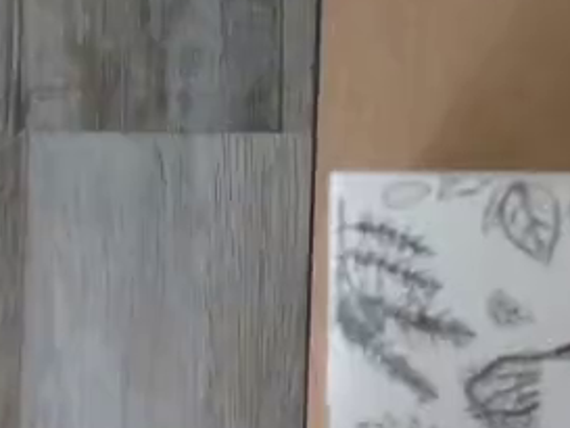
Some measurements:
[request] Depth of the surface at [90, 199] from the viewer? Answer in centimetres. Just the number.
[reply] 40.8
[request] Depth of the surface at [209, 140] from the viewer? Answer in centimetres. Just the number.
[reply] 40.5
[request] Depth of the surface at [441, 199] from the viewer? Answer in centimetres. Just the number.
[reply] 14.5
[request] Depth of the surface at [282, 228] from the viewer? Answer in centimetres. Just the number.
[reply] 40.2
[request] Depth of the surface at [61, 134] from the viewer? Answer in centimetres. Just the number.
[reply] 40.9
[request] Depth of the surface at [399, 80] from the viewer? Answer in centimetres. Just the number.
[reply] 32.6
